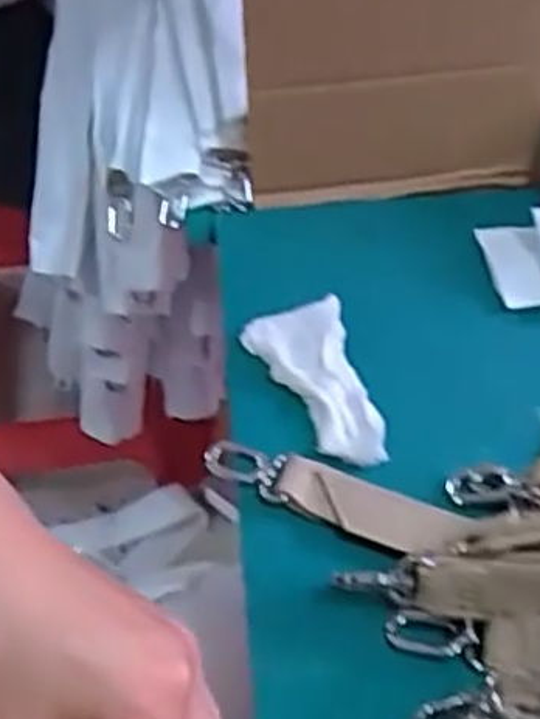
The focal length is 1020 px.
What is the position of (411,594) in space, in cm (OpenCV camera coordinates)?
(5.5, 9.1, 40.2)

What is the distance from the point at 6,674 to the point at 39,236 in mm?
506

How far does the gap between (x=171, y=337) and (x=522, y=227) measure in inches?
17.04

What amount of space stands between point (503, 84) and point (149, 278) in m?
0.278

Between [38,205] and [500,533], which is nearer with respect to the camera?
[500,533]

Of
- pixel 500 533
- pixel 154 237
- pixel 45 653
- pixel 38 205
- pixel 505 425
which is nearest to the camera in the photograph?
pixel 45 653

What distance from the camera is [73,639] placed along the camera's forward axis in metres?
0.317

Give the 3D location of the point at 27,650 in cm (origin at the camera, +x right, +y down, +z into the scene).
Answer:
(-7.4, 8.8, 31.4)

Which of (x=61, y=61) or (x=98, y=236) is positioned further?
(x=61, y=61)

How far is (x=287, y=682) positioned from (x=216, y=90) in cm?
36.4

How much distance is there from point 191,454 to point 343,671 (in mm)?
863

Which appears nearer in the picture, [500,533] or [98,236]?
[500,533]

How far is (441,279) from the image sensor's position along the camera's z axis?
549mm

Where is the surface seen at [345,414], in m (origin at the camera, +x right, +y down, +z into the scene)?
(0.035, 0.025, 0.475)

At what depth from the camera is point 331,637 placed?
16.35 inches

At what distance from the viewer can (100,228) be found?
2.346 feet

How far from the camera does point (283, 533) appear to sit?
1.449 feet

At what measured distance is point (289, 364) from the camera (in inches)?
19.29

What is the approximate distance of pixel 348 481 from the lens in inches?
17.74

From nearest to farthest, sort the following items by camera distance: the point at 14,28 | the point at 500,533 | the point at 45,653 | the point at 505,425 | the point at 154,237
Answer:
the point at 45,653 → the point at 500,533 → the point at 505,425 → the point at 154,237 → the point at 14,28

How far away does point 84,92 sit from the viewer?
75.8 cm

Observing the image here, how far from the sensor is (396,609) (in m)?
0.413

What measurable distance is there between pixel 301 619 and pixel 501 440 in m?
0.167
